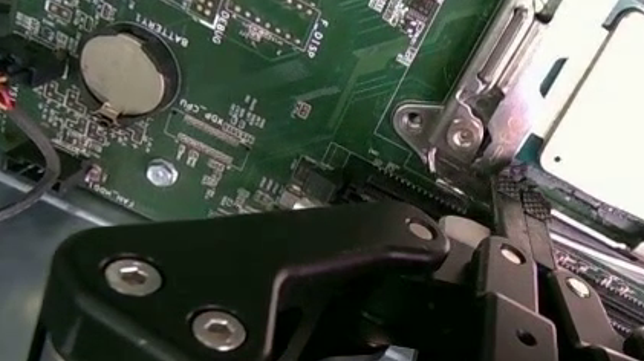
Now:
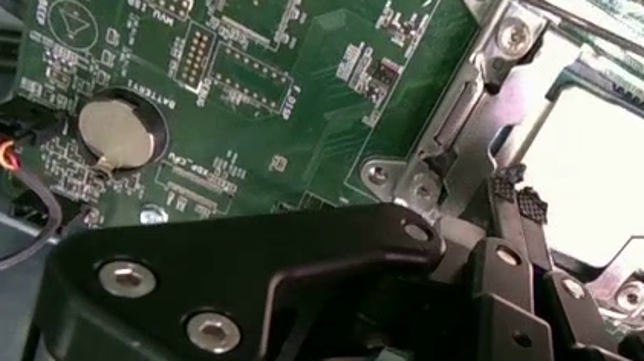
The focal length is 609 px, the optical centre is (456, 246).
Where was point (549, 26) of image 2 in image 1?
out of view
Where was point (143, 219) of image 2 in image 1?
[150, 177]
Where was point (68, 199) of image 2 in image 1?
[67, 154]
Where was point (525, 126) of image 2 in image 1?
[579, 60]
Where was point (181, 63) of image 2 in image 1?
out of view
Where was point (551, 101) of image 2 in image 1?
[609, 31]
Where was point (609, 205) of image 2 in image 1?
out of view
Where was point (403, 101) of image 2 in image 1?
[442, 36]
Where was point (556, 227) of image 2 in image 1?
[609, 177]
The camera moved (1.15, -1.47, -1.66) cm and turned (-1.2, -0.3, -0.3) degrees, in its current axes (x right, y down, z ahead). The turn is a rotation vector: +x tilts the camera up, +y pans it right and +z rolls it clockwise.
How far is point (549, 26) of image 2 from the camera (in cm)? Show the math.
Match in image 1: out of view, so can't triangulate
Estimated depth: about 14.0 cm
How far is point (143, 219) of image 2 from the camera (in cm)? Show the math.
Match in image 1: (150, 177)
Lens distortion: small
Without the rotation = (150, 177) rotated by (1.2, 0.3, 0.3) degrees = (154, 163)
Shift in y = 163 - 219 = -56 px
Pixels from centre = 163 - 246 = -83 px
Depth = (focal length * move down - pixels from centre * move ahead) / shift = (609 * (-1.47) - (-83) * (-1.66)) / (-56) = (-895.23 - 137.78) / (-56) = -1033.01 / (-56) = 18.4 cm
